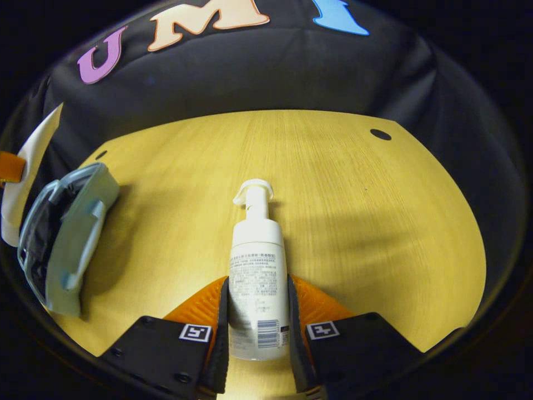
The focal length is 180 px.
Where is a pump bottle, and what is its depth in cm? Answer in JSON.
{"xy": [258, 266], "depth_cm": 11.6}
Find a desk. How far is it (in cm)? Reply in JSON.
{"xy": [375, 222], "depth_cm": 17.4}
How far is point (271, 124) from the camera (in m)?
0.380
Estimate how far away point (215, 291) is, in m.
0.109
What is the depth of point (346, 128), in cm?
34.2
